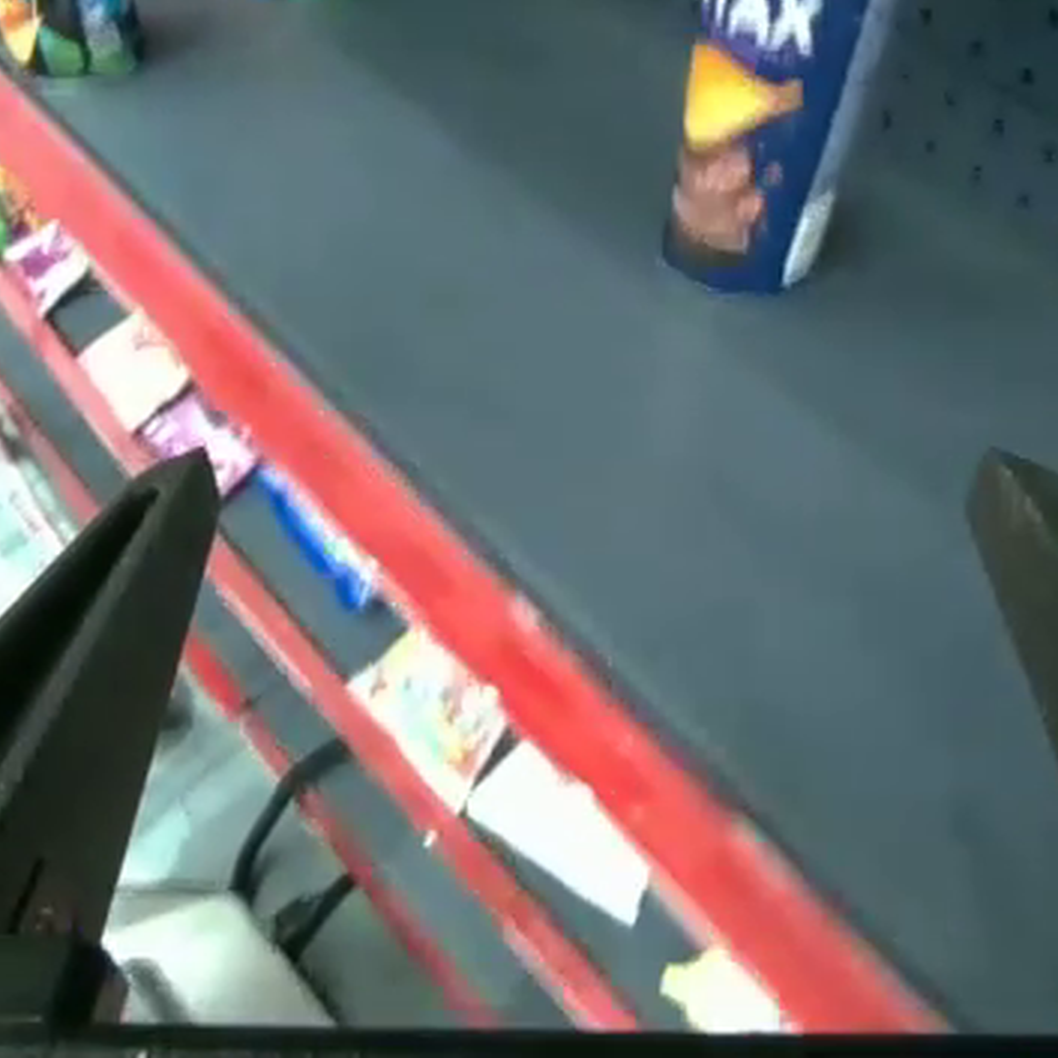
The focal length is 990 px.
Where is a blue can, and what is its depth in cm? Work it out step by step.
Position in the image: (771, 130)
Opposite edges: (685, 114), (850, 143)
Span in pixels = sqrt((850 - 685)^2 + (143 - 114)^2) = 168 px
Real span: about 5.8 cm
Depth = focal length * real span / span in pixels = 990 * 5.8 / 168 = 34.2 cm
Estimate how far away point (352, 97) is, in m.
0.483
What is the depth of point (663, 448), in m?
0.366
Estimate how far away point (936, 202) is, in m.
0.445
